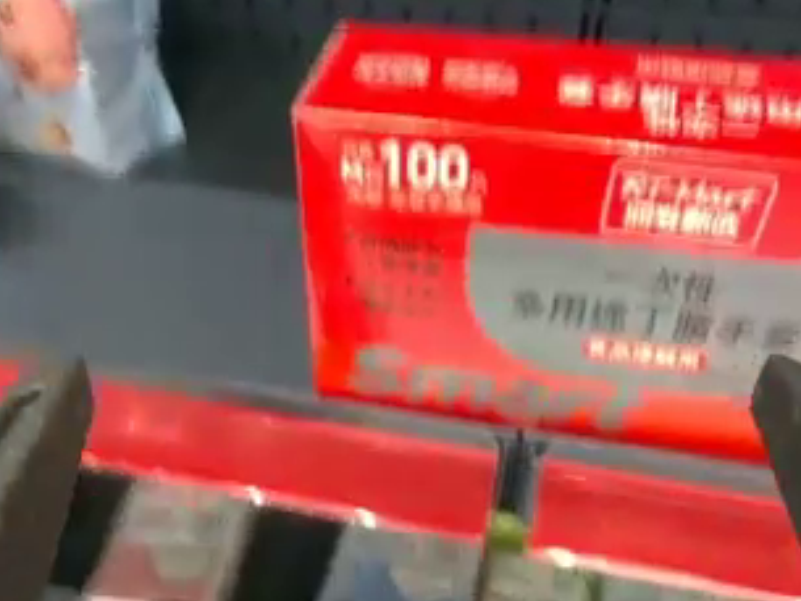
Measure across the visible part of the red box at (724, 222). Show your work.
True size ≈ 12.9 cm
Opposite edges: (704, 449), (740, 57)
Size in pixels = √((740 - 704)² + (449 - 57)²) = 394 px
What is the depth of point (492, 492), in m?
0.32
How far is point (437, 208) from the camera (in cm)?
26.2
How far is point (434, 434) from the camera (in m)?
0.33
